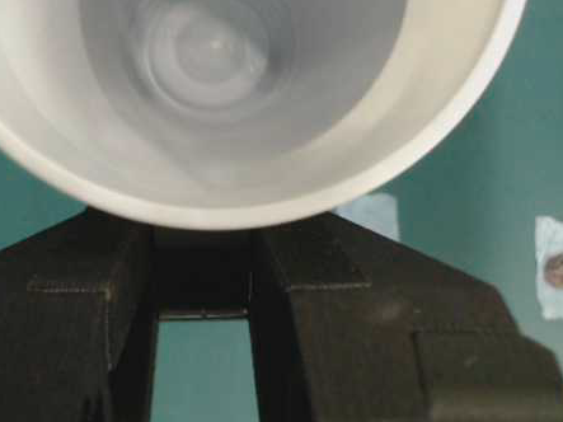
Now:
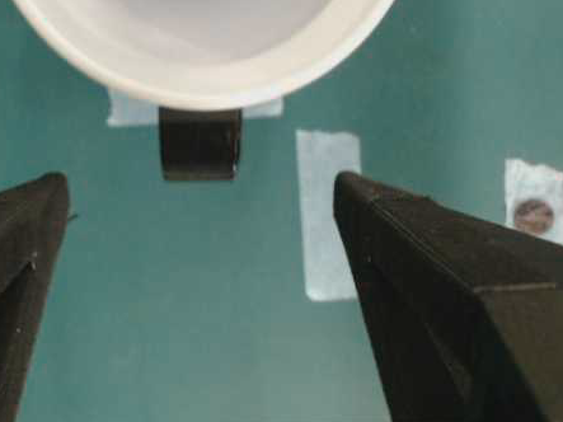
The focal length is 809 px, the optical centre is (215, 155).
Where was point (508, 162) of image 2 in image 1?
[539, 219]
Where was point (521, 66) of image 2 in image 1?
[551, 131]
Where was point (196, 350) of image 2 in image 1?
[248, 395]
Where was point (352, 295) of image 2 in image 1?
hidden
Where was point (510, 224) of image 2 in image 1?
[541, 277]
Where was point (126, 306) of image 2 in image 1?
[182, 355]
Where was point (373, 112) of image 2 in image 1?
[411, 175]
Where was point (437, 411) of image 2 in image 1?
on the gripper
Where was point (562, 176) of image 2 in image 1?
out of view
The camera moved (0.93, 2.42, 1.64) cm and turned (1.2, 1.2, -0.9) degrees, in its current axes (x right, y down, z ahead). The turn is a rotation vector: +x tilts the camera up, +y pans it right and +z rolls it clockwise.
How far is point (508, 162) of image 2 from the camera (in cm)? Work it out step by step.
In image 1: (539, 219)
Lens distortion: small
Without the rotation = (539, 219) rotated by (-1.2, -1.2, 0.9) degrees = (519, 240)
Shift in y = 240 - 162 = 78 px
Pixels from centre = 240 - 155 = 85 px
Depth = (focal length * move down - pixels from centre * move ahead) / shift = (809 * 2.42 - 85 * 1.64) / 78 = (1957.78 - 139.4) / 78 = 1818.38 / 78 = 23.3 cm
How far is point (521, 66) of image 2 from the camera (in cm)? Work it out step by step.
In image 1: (551, 131)
Lens distortion: small
Without the rotation = (551, 131) rotated by (-1.2, -1.2, 0.9) degrees = (531, 153)
Shift in y = 153 - 66 = 87 px
Pixels from centre = 153 - 155 = -2 px
Depth = (focal length * move down - pixels from centre * move ahead) / shift = (809 * 2.42 - (-2) * 1.64) / 87 = (1957.78 - (-3.28)) / 87 = 1961.06 / 87 = 22.5 cm
